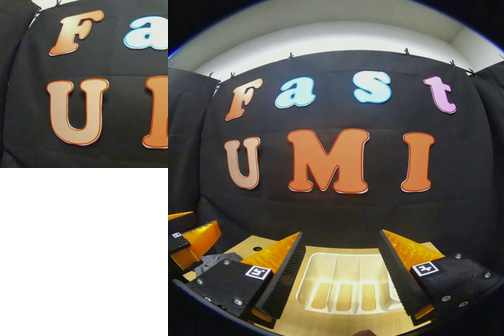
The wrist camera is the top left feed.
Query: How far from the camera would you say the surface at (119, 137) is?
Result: 0.651 meters.
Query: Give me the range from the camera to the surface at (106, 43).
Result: 0.825 meters.
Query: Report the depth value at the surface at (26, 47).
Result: 1.104 meters.
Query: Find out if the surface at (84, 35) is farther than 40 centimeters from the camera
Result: Yes.
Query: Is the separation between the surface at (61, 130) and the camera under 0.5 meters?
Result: No.
